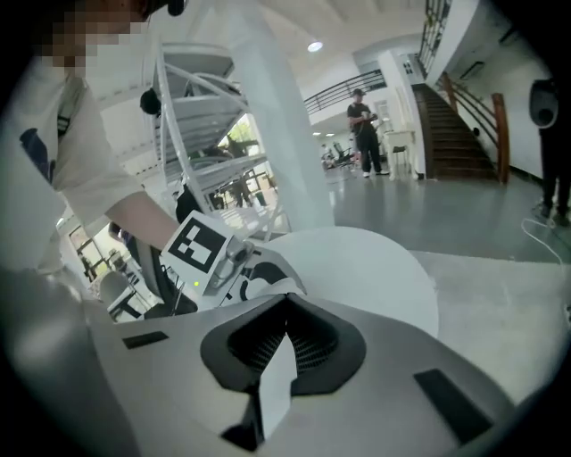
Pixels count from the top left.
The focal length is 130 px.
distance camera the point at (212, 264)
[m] 0.142 meters
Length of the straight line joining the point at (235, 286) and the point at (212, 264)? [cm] 4.8 centimeters
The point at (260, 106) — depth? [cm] 57.3 centimeters
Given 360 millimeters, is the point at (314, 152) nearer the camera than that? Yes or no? No
